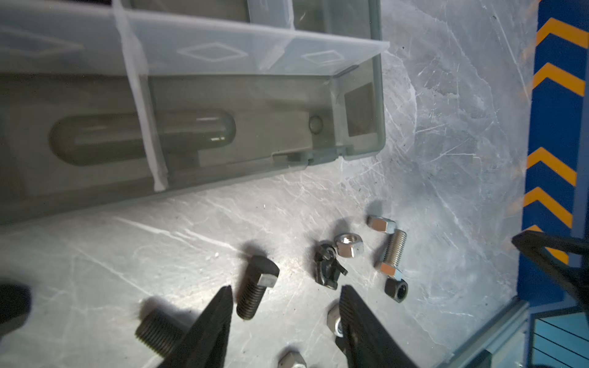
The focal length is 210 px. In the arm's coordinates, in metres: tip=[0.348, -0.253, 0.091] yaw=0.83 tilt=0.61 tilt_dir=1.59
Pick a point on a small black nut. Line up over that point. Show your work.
Small black nut: at (395, 288)
Spot straight below the gripper: (240, 244)
Error right in the picture ≈ 0.176 m
Error up in the picture ≈ -0.074 m
Picture right, in the arm's axes = (cos(yaw), sin(yaw)) = (cos(0.83), sin(0.83)) = (0.675, 0.738)
Picture up, in the arm's axes = (-sin(yaw), cos(yaw)) = (-0.738, 0.675)
Move = error right · picture right + error up · picture up = 0.176 · (0.675, 0.738) + (-0.074) · (-0.738, 0.675) = (0.173, 0.080) m
Goal = tip + move = (0.348, -0.253) + (0.173, 0.080) = (0.521, -0.173) m
Length of the move = √(0.173² + 0.080²) = 0.191 m
Lined up already (within 0.02 m)? 0.191 ≥ 0.02, so no
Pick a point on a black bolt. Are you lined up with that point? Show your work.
Black bolt: at (262, 271)
Spot straight below the gripper: (240, 244)
Error right in the picture ≈ 0.009 m
Error up in the picture ≈ -0.013 m
Picture right, in the arm's axes = (cos(yaw), sin(yaw)) = (cos(0.83), sin(0.83)) = (0.675, 0.738)
Picture up, in the arm's axes = (-sin(yaw), cos(yaw)) = (-0.738, 0.675)
Move = error right · picture right + error up · picture up = 0.009 · (0.675, 0.738) + (-0.013) · (-0.738, 0.675) = (0.016, -0.002) m
Goal = tip + move = (0.348, -0.253) + (0.016, -0.002) = (0.364, -0.255) m
Length of the move = √(0.016² + (-0.002)²) = 0.016 m
Lined up (within 0.02 m)? 0.016 < 0.02, so yes
